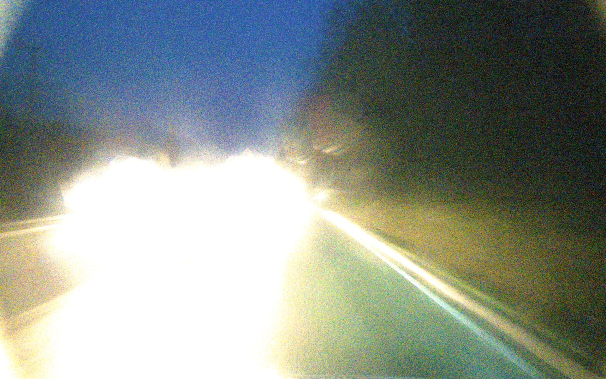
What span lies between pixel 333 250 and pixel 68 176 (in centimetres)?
3681

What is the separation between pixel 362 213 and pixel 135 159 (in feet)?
53.8

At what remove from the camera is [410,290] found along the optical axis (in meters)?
7.92

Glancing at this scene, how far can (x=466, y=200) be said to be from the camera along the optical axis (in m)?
17.3

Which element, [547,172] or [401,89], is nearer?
[547,172]

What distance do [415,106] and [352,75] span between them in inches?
229

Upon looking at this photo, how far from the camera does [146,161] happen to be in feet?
38.2

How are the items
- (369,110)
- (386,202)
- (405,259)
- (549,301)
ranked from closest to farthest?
(549,301)
(405,259)
(386,202)
(369,110)

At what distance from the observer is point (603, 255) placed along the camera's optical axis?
25.4ft

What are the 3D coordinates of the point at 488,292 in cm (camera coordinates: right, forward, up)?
(253, 716, -142)

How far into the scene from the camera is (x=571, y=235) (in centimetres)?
914

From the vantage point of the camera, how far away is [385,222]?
21.3 metres

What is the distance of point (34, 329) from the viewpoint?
5.49 metres

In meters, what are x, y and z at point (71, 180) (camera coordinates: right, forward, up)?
(-19.90, 42.97, 0.50)

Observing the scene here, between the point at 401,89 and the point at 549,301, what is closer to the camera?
the point at 549,301

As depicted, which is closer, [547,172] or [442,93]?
[547,172]

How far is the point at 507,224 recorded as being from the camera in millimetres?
12409

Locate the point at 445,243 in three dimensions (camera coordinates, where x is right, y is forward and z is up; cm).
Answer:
(371, 1373, -146)

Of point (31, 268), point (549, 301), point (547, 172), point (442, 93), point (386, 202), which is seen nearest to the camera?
point (549, 301)

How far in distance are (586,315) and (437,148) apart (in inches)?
739

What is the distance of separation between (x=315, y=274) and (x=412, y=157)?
2336cm

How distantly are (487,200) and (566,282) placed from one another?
896 centimetres

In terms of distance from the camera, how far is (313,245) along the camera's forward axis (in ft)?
44.8
